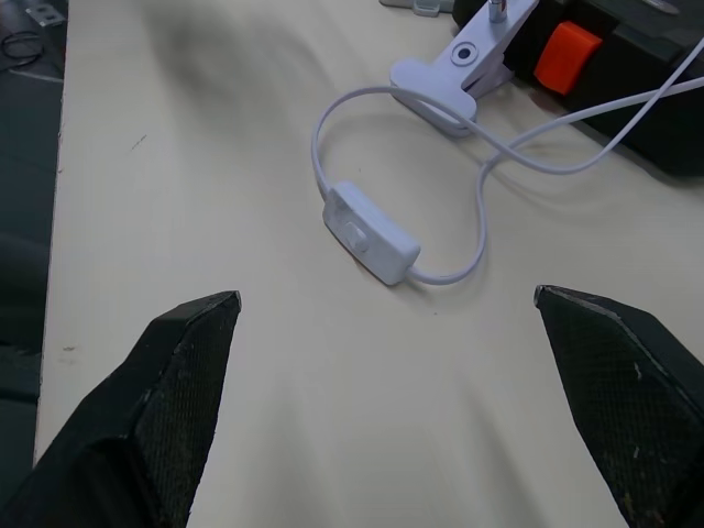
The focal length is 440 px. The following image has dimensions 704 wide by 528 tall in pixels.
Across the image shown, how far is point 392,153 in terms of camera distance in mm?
279

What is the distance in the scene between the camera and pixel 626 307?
0.077 metres

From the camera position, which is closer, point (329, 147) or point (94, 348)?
point (94, 348)

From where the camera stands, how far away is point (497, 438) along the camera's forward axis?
0.185 m

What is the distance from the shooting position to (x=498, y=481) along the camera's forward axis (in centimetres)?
17.6

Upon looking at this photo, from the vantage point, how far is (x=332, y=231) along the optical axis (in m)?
0.234

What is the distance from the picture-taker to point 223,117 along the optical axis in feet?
0.918

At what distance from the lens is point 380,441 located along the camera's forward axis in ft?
0.585

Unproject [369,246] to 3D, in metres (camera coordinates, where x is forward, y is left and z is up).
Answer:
(0.216, -0.011, 0.008)

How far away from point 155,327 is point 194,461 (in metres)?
0.024

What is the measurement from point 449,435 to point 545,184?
0.588 ft

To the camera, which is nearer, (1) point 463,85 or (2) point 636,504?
(2) point 636,504

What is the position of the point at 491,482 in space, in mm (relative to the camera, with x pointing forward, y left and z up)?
(175, -59, -89)

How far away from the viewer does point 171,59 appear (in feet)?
1.013

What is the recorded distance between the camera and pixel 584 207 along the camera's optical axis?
0.273 metres

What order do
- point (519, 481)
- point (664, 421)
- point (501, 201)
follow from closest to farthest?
point (664, 421) < point (519, 481) < point (501, 201)

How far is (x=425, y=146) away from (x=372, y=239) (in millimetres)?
107

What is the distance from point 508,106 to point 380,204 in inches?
5.80

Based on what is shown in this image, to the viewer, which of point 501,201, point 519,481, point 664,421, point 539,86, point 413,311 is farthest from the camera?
point 539,86

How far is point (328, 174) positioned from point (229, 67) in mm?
124

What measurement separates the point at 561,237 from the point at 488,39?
0.145m

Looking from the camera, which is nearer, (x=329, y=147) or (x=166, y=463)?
(x=166, y=463)

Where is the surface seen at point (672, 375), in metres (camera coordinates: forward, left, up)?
(0.061, -0.047, -0.016)
